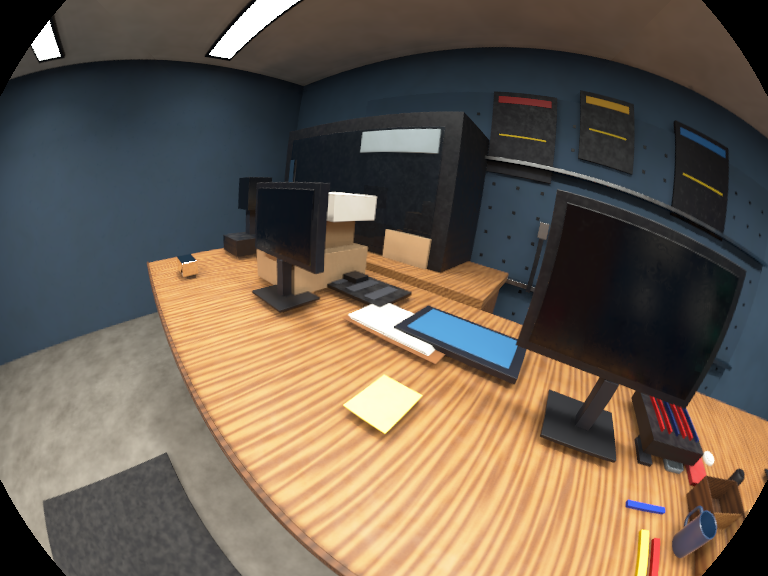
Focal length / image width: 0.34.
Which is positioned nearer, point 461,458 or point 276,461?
point 276,461

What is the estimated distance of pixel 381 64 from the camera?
2316 mm

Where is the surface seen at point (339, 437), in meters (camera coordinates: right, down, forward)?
(-0.102, 0.342, 0.517)

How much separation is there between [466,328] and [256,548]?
1.54 metres

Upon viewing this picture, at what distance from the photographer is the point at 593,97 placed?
1.20 metres

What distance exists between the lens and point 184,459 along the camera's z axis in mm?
1051

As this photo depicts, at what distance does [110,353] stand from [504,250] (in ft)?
13.63

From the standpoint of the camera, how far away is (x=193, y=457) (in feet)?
3.59

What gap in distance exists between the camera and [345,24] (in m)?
1.53

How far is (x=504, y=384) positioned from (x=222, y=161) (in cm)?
379.6

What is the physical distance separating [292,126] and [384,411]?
4197mm

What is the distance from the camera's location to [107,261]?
1.79 meters

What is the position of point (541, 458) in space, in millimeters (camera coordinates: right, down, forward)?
(393, 425, 461)

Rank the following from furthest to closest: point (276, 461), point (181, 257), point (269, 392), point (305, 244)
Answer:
point (181, 257) → point (305, 244) → point (269, 392) → point (276, 461)

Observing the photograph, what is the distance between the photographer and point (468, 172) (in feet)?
5.54

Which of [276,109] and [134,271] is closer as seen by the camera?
[134,271]

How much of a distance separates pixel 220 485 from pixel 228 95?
4.12 meters

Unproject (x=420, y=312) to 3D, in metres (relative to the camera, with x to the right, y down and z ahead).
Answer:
(0.155, 0.104, 1.085)

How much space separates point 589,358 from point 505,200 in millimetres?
1853

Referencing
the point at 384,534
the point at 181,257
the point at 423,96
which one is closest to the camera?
the point at 384,534

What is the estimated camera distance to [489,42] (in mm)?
1518

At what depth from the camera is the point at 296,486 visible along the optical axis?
1.243ft

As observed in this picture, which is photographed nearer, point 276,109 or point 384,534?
point 384,534
